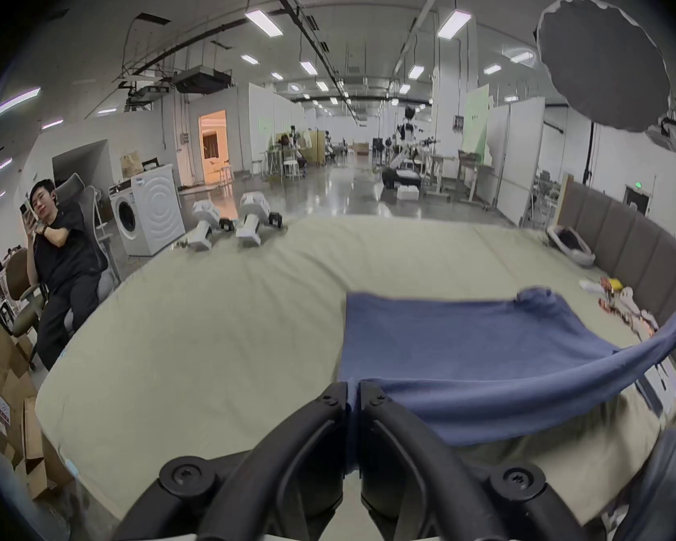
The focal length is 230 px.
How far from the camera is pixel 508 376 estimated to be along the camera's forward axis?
0.962 feet

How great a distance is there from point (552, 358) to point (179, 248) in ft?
4.10

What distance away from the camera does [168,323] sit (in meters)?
0.44

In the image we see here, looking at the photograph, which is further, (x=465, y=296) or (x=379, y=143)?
(x=379, y=143)

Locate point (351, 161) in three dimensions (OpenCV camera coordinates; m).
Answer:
(0.338, -3.098, 6.060)

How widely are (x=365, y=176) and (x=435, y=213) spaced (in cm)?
278.8

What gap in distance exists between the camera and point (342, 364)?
346 mm

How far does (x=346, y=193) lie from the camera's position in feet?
12.68

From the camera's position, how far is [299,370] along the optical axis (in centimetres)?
34.2

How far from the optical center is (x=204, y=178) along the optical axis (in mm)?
6012

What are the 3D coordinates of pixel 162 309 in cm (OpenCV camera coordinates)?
(-45.6, 9.1, 48.1)

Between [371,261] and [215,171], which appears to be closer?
[371,261]

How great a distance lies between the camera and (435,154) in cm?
349.4

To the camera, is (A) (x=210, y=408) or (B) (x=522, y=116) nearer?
(A) (x=210, y=408)

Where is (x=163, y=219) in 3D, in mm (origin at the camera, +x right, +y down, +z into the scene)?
(-1855, -573, 1971)

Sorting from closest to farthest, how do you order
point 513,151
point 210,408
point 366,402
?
point 366,402, point 210,408, point 513,151

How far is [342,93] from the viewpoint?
5.73m

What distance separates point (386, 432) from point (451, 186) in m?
5.28

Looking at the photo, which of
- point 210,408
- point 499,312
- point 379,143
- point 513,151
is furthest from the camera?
point 379,143

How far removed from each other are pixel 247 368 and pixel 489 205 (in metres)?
4.05

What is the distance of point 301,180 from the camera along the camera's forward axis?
5.06 meters

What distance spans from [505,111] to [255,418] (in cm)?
428.9

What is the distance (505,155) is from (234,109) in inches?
270.69
